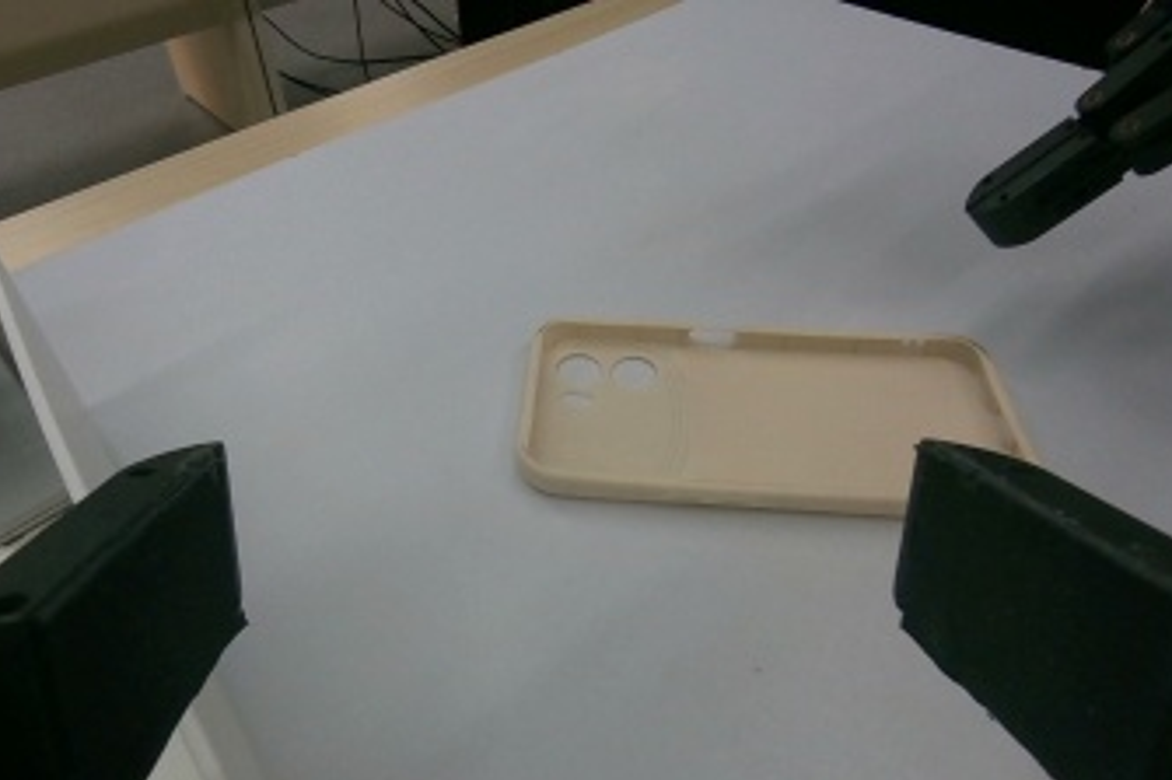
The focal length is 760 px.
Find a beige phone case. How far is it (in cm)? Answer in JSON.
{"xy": [683, 414], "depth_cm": 27.9}
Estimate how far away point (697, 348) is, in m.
0.304
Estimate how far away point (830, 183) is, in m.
0.384
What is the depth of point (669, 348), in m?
0.304
